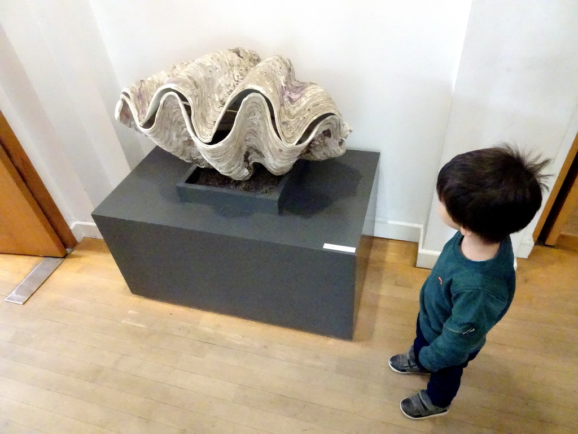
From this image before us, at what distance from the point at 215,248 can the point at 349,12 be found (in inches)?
32.3

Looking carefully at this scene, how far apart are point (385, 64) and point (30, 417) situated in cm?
158

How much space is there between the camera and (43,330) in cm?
145

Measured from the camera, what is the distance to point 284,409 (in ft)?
3.84

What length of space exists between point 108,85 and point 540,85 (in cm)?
142

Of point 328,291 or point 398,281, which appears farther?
point 398,281

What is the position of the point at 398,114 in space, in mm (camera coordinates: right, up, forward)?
(378, 351, 1326)

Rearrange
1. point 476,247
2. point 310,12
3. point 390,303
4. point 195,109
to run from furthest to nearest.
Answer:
point 390,303 > point 310,12 > point 195,109 > point 476,247

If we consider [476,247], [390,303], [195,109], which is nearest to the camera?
[476,247]

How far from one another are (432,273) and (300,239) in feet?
1.18

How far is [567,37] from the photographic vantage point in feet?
3.03

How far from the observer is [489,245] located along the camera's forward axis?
77 cm

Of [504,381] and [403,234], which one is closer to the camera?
[504,381]

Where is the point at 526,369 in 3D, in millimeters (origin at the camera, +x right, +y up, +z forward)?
(751, -482, 1219)

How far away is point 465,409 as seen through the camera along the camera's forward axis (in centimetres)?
114

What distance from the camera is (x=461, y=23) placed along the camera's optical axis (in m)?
1.10

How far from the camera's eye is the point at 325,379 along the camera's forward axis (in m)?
1.23

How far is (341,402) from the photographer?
1172 mm

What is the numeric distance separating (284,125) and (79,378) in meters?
1.08

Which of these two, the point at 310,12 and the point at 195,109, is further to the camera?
the point at 310,12

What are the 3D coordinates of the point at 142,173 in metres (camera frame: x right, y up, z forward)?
(-0.54, 0.16, 1.41)

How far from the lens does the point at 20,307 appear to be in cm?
154

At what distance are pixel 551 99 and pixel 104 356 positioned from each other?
5.26ft
